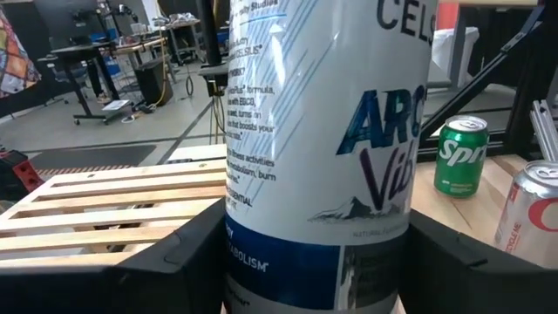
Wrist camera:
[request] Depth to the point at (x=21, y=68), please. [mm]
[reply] ~4263 millimetres.
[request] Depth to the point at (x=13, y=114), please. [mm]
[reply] ~4237 millimetres.
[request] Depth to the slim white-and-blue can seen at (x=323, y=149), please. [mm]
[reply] ~63 millimetres.
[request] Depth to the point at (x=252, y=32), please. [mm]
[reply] ~66 millimetres.
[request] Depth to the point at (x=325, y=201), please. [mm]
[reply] ~65 millimetres.
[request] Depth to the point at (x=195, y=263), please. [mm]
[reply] ~65 millimetres.
